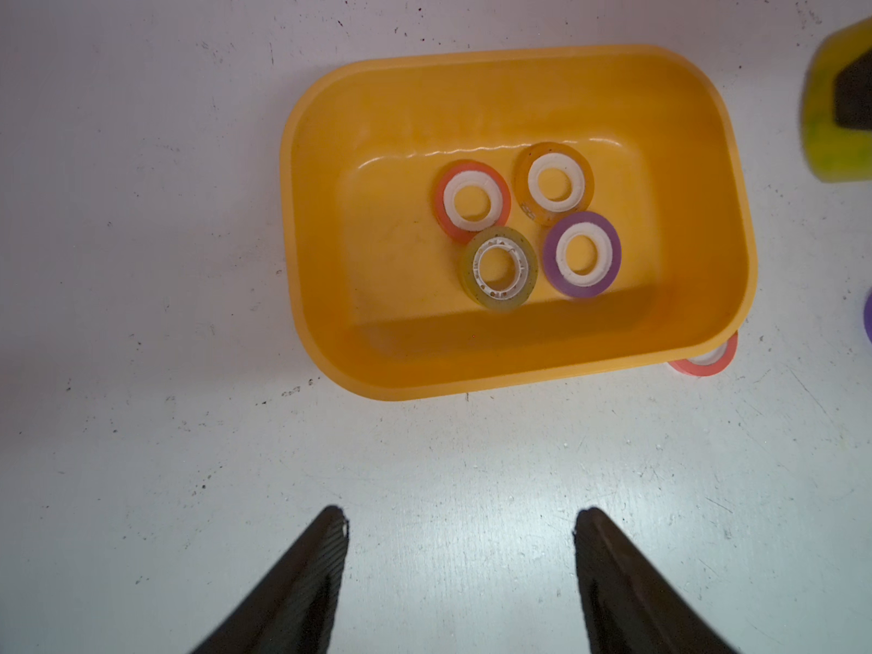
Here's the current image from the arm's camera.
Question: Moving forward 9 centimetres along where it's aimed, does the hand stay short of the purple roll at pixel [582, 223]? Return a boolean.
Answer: True

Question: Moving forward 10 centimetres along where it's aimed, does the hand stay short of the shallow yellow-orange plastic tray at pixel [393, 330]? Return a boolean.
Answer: True

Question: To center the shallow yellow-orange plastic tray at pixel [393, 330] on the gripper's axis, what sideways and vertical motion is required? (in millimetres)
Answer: left: 42, down: 26

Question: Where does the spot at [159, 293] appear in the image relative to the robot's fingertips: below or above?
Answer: Above

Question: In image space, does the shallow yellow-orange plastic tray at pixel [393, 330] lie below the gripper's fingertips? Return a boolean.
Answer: False

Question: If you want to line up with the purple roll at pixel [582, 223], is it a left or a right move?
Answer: right

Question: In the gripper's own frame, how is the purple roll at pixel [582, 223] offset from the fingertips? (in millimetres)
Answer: right: 84, up: 32, forward: 186

